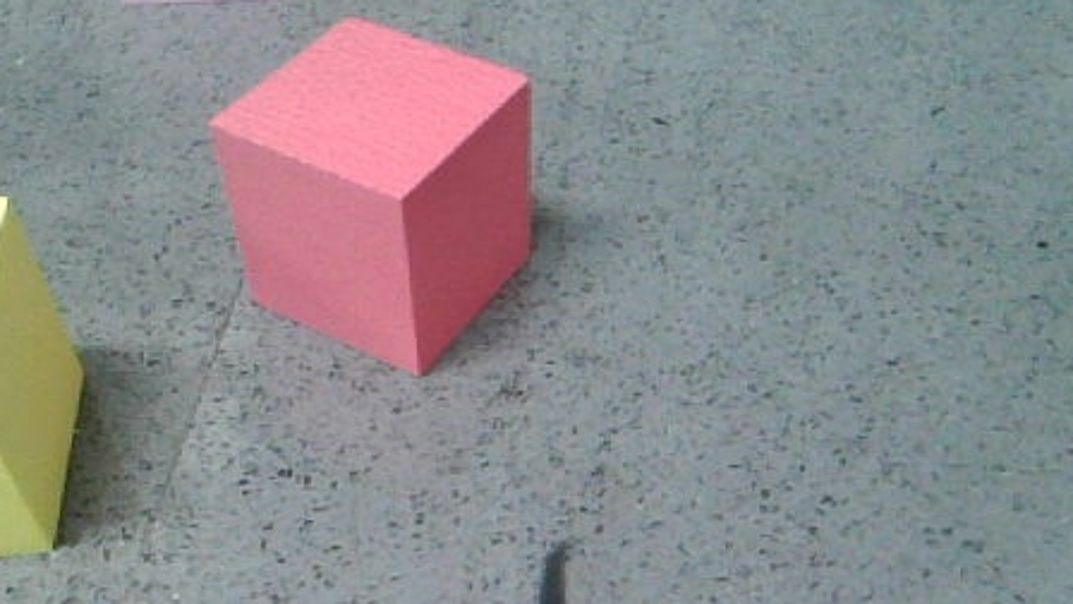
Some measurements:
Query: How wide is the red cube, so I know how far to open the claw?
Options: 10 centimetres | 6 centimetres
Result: 10 centimetres
